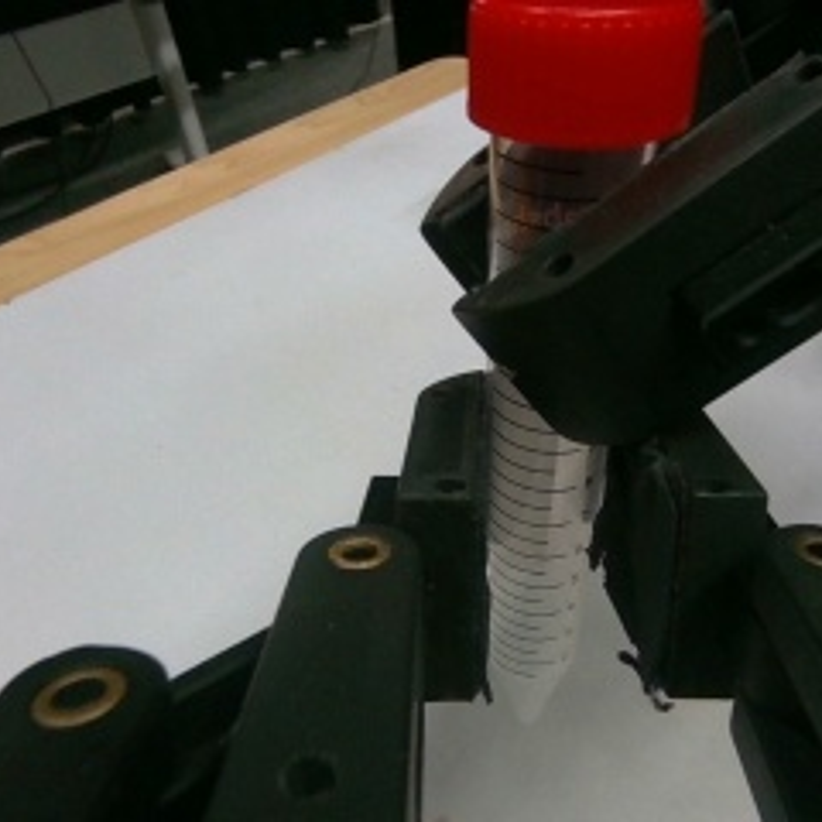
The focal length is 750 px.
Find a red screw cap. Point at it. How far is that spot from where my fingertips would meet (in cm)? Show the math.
Where the fingertips would meet: at (543, 462), depth: about 11.4 cm
Red screw cap: at (583, 63), depth: about 6.8 cm
Forward = object depth - fingertip depth = 6.8 - 11.4 = -4.6 cm
Right of the fingertips: about 0.0 cm
Down from the fingertips: about -3.9 cm
Total distance = sqrt(forward^2 + right^2 + down^2) = sqrt((-4.6)^2 + 0.0^2 + (-3.9)^2) = 6.0 cm
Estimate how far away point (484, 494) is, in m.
0.09
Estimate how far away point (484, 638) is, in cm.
8.4
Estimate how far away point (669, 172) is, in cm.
7.1
